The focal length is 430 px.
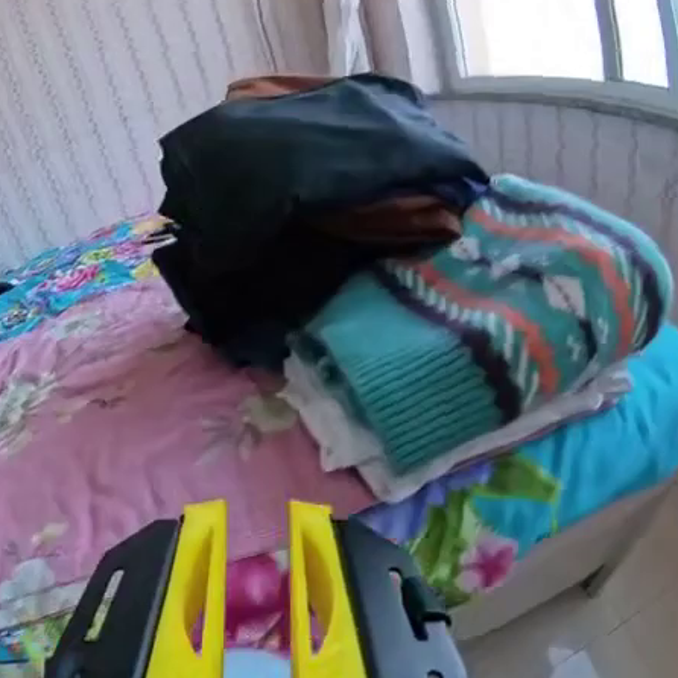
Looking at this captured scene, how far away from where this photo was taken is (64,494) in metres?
0.395

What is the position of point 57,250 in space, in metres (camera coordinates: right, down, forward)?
(-1.269, -0.518, 1.792)

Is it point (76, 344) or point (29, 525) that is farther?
point (76, 344)

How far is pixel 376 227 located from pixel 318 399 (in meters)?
0.195

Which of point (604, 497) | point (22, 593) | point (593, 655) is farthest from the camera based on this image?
point (593, 655)

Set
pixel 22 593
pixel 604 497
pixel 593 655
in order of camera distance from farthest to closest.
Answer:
pixel 593 655, pixel 604 497, pixel 22 593

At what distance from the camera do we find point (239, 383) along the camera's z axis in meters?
0.529

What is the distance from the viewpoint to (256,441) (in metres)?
0.430

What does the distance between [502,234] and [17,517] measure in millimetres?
619

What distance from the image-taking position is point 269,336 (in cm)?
52.6

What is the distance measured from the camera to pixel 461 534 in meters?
0.372

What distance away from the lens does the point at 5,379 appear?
2.274 feet

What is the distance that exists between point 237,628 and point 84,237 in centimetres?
207.4

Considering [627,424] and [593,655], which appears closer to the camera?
[627,424]

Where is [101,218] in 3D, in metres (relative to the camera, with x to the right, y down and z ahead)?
(-1.087, -0.661, 1.910)

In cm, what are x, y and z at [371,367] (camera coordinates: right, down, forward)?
(2.7, 2.2, 35.8)

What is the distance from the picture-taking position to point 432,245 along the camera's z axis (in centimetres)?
48.7

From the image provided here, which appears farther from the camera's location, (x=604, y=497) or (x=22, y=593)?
(x=604, y=497)

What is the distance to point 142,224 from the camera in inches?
68.34

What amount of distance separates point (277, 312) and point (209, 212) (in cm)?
15.4

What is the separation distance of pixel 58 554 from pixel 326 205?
1.401 ft

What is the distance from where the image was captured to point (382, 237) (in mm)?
487

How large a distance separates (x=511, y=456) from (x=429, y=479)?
0.366 ft
